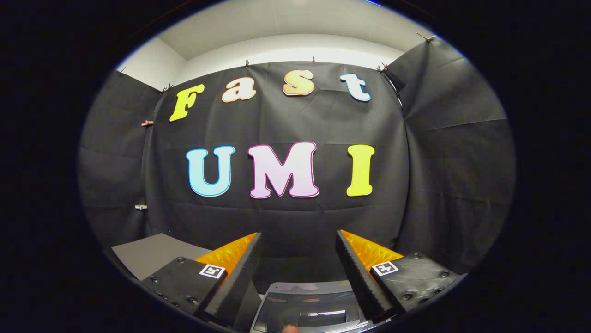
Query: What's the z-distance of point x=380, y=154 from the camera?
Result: Around 73.1 cm.
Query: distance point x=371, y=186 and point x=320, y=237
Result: Close to 40.8 cm.
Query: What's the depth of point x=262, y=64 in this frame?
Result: I'd say 74.6 cm.
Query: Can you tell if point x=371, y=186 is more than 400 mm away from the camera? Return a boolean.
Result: True
